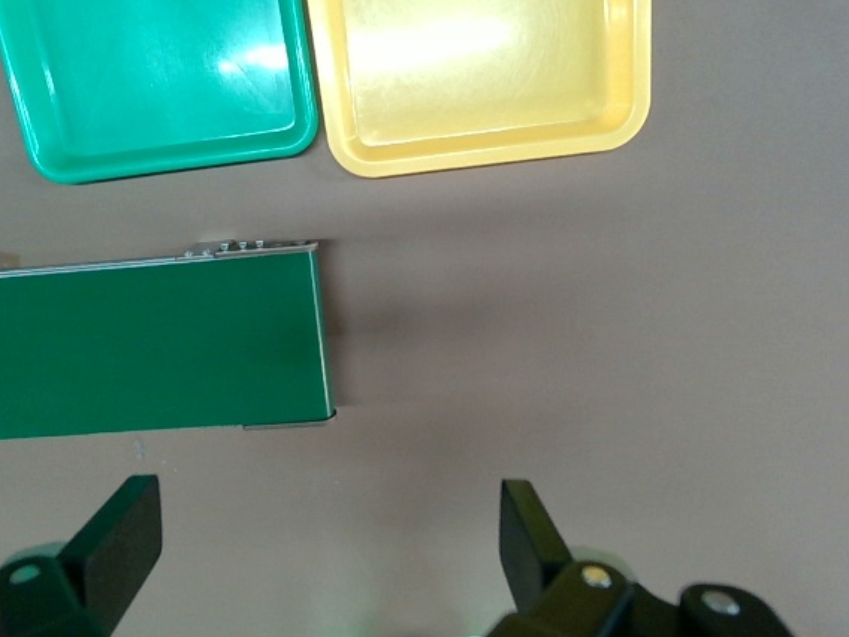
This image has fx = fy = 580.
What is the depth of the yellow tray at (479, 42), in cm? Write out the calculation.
Real size ≈ 26.9 cm
Opposite edges: (316, 49), (649, 49)
Apparent size = 649 - 316 = 333 px
Depth = focal length · real size / apparent size = 580 · 26.9 / 333 = 46.9 cm
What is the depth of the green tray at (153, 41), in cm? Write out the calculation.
Real size ≈ 25.0 cm
Opposite edges: (1, 55), (302, 16)
Apparent size = √((302 - 1)² + (55 - 16)²) = 304 px
Depth = focal length · real size / apparent size = 580 · 25.0 / 304 = 47.7 cm
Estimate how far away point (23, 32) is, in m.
0.481
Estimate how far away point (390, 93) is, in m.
0.496
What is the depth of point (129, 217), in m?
0.533
